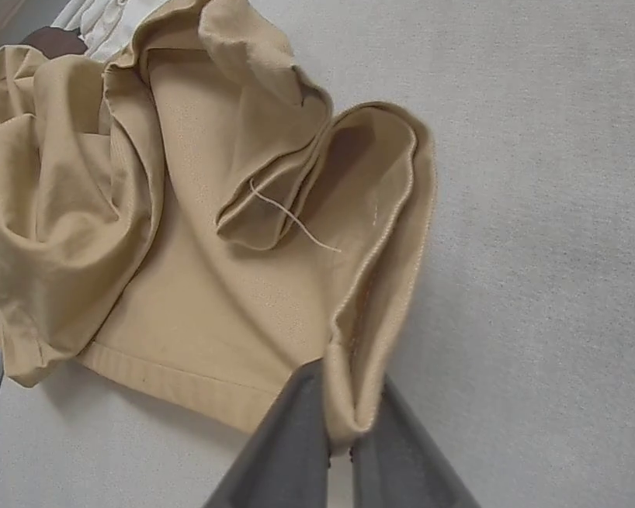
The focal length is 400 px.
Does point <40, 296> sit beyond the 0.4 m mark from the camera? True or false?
false

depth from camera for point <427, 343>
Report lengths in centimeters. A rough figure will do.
~12 cm

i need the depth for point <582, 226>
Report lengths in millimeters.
~104 mm

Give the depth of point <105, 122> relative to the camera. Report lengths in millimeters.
~178 mm

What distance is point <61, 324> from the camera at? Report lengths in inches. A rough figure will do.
~7 in

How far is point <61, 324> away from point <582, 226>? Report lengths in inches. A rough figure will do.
~8 in

